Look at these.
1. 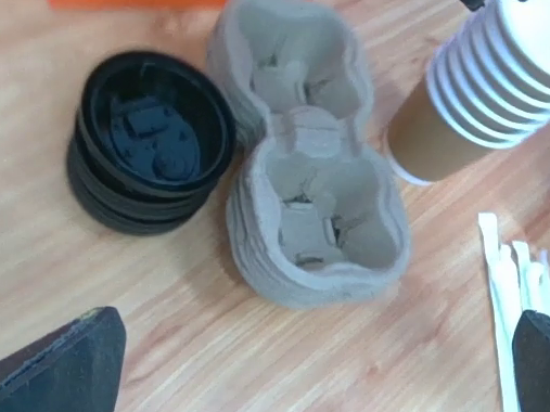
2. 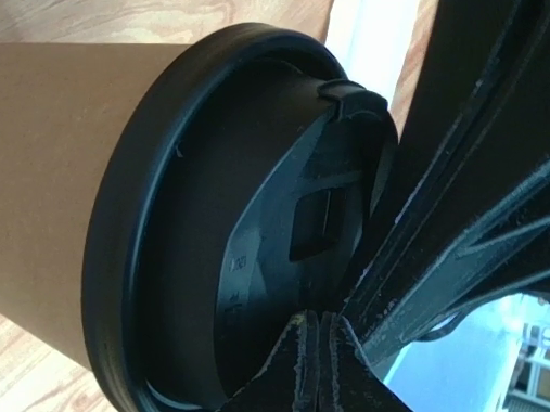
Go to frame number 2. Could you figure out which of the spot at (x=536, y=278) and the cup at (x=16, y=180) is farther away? The spot at (x=536, y=278).
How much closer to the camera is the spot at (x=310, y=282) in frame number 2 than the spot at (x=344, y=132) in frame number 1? 330 mm.
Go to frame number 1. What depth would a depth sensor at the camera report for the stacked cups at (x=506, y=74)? 440 mm.
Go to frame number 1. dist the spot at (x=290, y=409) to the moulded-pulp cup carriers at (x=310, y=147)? 168 mm.
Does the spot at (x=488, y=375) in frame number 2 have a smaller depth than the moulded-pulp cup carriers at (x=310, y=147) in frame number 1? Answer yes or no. No.
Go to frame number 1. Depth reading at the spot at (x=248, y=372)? 449 mm.
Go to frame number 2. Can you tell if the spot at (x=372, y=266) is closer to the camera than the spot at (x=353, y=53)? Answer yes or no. Yes.
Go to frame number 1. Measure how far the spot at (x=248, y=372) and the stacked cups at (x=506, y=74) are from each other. 250 mm.
